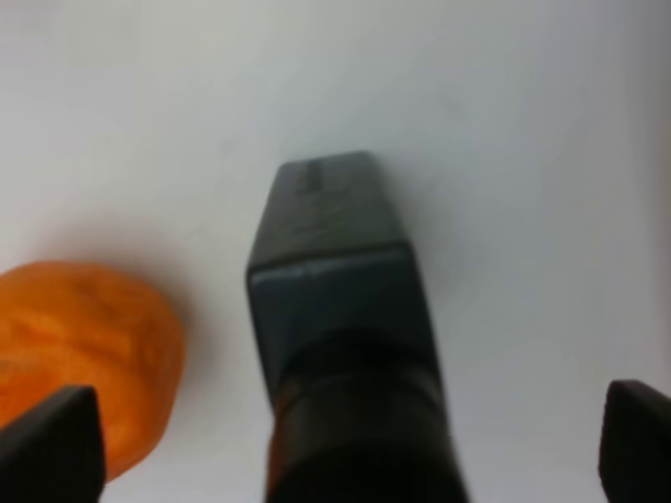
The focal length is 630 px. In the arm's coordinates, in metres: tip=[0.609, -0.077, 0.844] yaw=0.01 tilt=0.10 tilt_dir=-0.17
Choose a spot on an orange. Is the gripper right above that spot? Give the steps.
Orange: pixel (82, 324)
Spot straight below the gripper: (317, 222)
Gap right in the picture: about -0.069 m
Gap up in the picture: about -0.012 m
Picture right, in the arm's axes = (cos(yaw), sin(yaw)) = (cos(0.01), sin(0.01)) = (1.000, 0.010)
Picture up, in the arm's axes = (-sin(yaw), cos(yaw)) = (-0.010, 1.000)
Move = gap right * picture right + gap up * picture up = -0.069 * (1.000, 0.010) + (-0.012) * (-0.010, 1.000) = (-0.069, -0.013) m
Target = tip + move = (0.609, -0.077) + (-0.069, -0.013) = (0.540, -0.090) m
Distance to move = sqrt((-0.069)^2 + (-0.013)^2) = 0.070 m
Lined up (within 0.02 m)? 0.070 >= 0.02, so no
